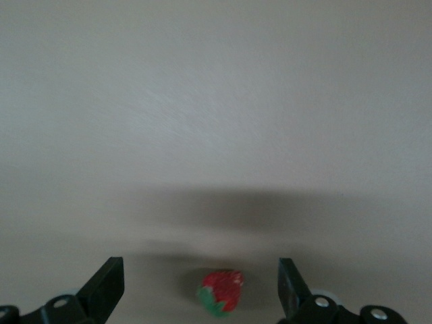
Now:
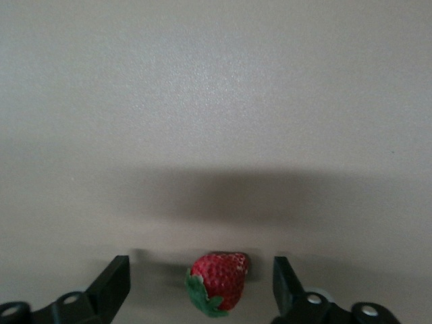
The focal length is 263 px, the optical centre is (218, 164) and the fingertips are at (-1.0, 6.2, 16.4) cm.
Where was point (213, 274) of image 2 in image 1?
[218, 286]
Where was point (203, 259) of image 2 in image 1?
[211, 275]
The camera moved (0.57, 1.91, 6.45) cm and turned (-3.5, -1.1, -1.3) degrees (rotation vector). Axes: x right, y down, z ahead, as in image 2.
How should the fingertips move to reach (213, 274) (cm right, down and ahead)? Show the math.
Match in image 1: (218, 286)
Lens distortion: small, but there's too little parallax to triangulate reliably
Depth by eye ≈ 13.8 cm
Right of the camera = (x − centre x) × depth / focal length = (213 − 218) × 13.8 / 263 = -0.3 cm
Down from the camera = (y − centre y) × depth / focal length = (274 − 164) × 13.8 / 263 = 5.8 cm
From the fingertips = (right, down, depth) − fingertips = (-0.3, 5.8, 13.8) − (-1.0, 6.2, 16.4) = (0.7, -0.4, -2.6) cm
Is that point where the fingertips would close? maybe
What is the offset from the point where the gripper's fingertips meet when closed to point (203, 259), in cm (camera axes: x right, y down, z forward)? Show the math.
Match in image 1: (211, 275)
Lens distortion: small, but there's too little parallax to triangulate reliably
Depth by eye ≈ 14.7 cm
Right of the camera = (x − centre x) × depth / focal length = (203 − 218) × 14.7 / 263 = -0.8 cm
Down from the camera = (y − centre y) × depth / focal length = (259 − 164) × 14.7 / 263 = 5.3 cm
From the fingertips = (right, down, depth) − fingertips = (-0.8, 5.3, 14.7) − (-1.0, 6.2, 16.4) = (0.2, -0.9, -1.7) cm
Is that point where the fingertips would close? maybe
